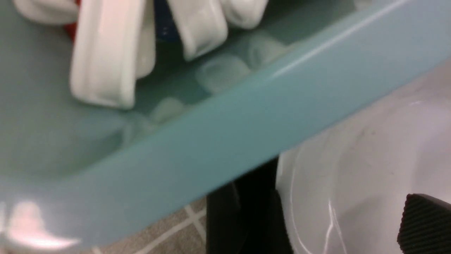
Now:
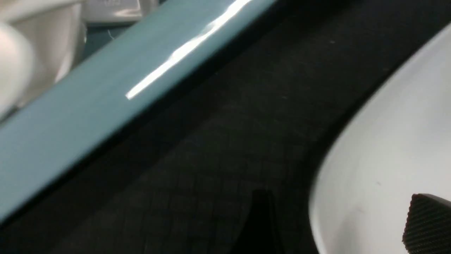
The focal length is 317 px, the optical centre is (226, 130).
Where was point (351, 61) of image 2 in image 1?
out of view
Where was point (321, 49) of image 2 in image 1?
out of view
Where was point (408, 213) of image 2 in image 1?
on the gripper
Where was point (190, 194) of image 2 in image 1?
out of view
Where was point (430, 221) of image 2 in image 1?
on the gripper
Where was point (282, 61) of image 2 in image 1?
out of view
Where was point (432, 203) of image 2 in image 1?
on the gripper
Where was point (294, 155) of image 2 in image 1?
out of view
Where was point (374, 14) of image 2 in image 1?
out of view
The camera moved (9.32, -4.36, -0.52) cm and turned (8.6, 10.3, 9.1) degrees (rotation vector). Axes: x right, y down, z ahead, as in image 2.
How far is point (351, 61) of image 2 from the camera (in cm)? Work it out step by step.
Match in image 1: out of view, so can't triangulate
Depth ≈ 16.6 cm
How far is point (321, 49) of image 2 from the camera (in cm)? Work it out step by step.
Match in image 1: out of view, so can't triangulate
Depth ≈ 16.5 cm
